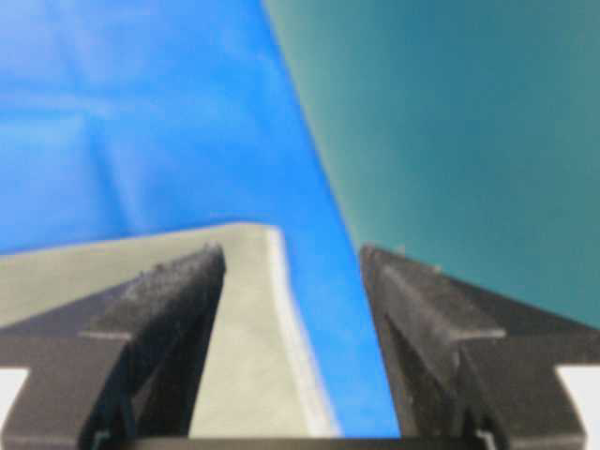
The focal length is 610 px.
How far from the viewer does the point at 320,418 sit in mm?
358

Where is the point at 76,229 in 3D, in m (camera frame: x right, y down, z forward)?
(-0.132, -0.003, 0.367)

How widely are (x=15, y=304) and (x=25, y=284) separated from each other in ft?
0.041

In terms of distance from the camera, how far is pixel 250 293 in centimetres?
37.9

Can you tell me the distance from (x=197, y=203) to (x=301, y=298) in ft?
0.299

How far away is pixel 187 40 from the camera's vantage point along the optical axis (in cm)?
44.2

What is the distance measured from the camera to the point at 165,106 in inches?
16.42

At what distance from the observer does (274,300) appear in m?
0.381

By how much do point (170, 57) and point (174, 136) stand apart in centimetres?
6.4

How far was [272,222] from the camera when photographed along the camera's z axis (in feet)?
1.330

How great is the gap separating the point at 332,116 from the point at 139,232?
0.168m

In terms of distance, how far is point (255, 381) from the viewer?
357 millimetres

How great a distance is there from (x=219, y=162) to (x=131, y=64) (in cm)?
9.4

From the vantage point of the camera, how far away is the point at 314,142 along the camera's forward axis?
1.450 feet

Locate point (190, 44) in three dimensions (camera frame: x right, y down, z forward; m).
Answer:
(-0.076, -0.137, 0.441)

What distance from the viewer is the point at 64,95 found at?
39.9 centimetres

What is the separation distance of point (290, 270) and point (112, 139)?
0.471ft

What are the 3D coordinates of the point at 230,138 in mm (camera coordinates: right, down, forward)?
(-46, -66, 422)
